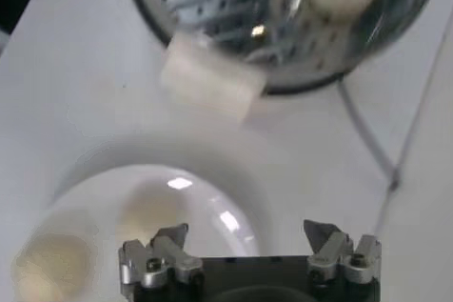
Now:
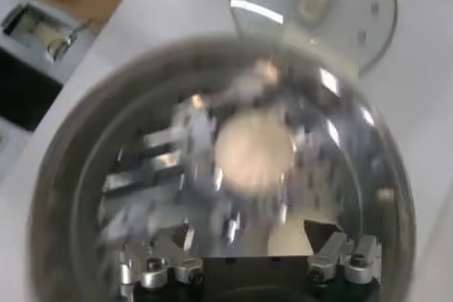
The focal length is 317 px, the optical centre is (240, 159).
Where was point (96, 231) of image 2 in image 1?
out of view
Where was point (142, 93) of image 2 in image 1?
out of view
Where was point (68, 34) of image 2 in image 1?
out of view
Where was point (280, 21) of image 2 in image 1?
out of view
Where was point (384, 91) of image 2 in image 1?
out of view
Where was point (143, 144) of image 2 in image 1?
out of view
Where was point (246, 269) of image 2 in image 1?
on the gripper
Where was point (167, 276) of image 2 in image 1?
on the gripper
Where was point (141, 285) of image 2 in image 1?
on the gripper
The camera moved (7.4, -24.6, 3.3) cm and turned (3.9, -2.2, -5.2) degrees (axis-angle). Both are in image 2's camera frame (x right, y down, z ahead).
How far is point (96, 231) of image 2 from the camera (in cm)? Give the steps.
Match in image 1: out of view, so can't triangulate
Estimated depth ≈ 29.1 cm
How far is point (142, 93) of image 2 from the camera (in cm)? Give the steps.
Match in image 1: out of view, so can't triangulate
Estimated depth ≈ 28.6 cm
